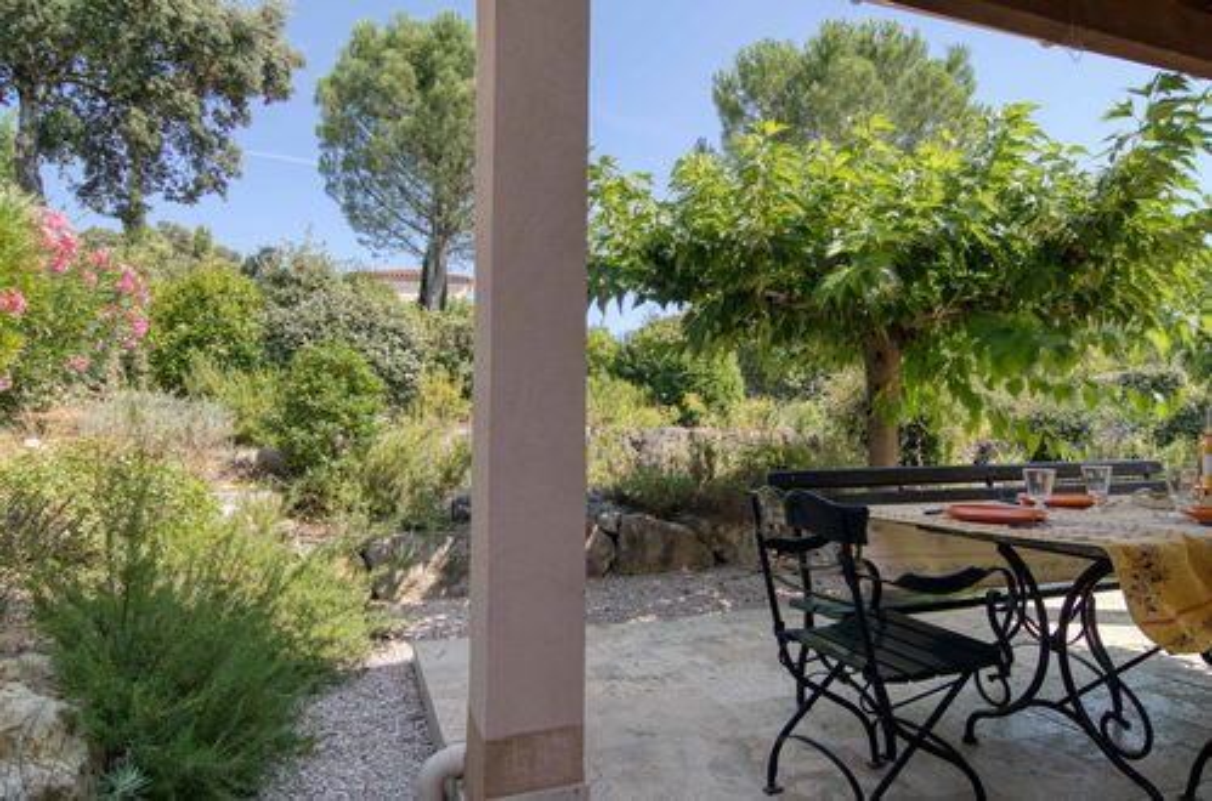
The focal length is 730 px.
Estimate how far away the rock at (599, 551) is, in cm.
421.1
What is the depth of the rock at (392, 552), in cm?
375.2
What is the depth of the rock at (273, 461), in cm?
462.1
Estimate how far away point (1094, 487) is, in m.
2.242
